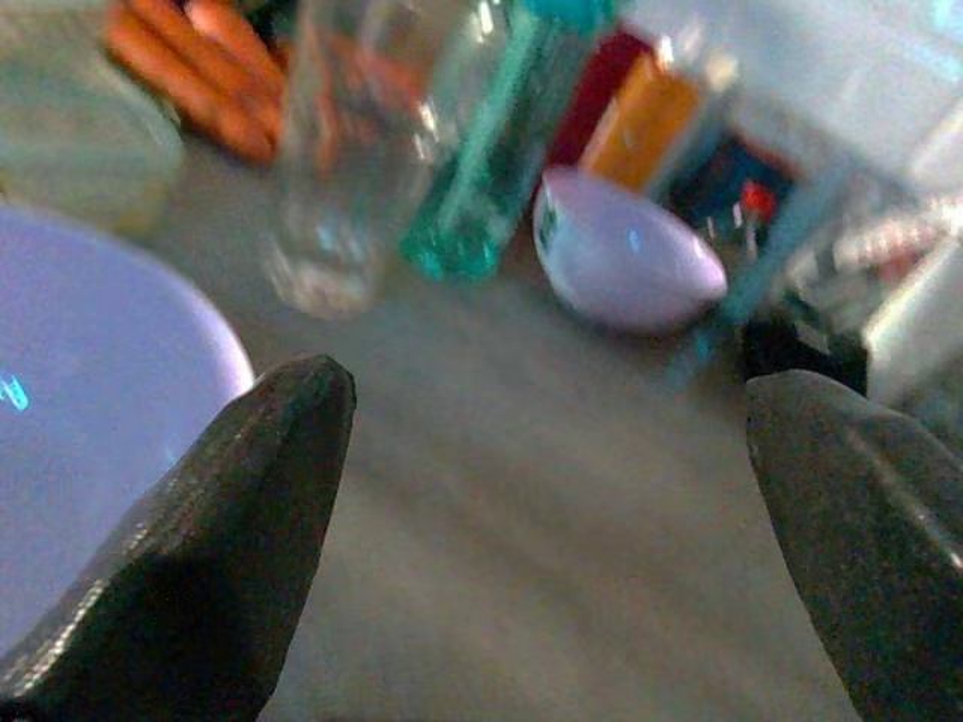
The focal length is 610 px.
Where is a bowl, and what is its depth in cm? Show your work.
Pixel: (620, 259)
Opposite edges: (535, 223), (714, 301)
Size in the image = √((714 - 535)² + (301 - 223)²) = 195 px
True size ≈ 12.3 cm
Depth = focal length · true size / size in the image = 610 · 12.3 / 195 = 38.5 cm
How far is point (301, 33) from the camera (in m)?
0.23
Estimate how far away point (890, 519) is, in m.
0.06
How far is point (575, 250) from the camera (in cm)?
36.4
